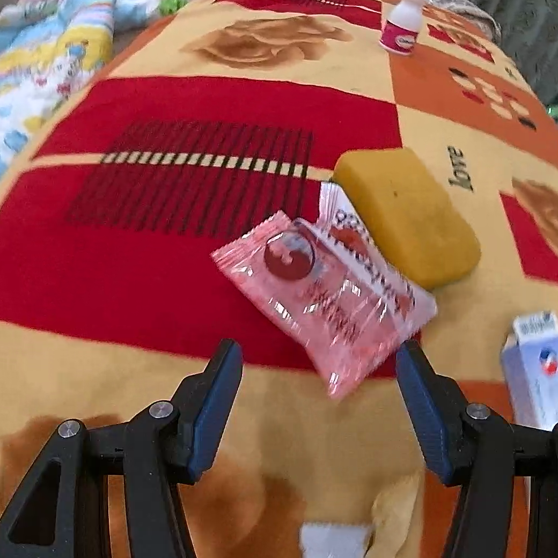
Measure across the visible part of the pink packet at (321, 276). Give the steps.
Real size ≈ 9.3 cm
Endpoints: (270, 217), (389, 354)
Size in the image = √((389 - 270)² + (354 - 217)²) = 181 px
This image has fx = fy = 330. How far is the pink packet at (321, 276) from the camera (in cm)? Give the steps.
Depth = focal length · real size / size in the image = 330 · 9.3 / 181 = 17.0 cm
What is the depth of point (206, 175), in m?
0.20
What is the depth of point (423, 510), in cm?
12.7
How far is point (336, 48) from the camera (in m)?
0.35
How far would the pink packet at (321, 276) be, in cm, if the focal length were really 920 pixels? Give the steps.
Depth = focal length · real size / size in the image = 920 · 9.3 / 181 = 47.3 cm
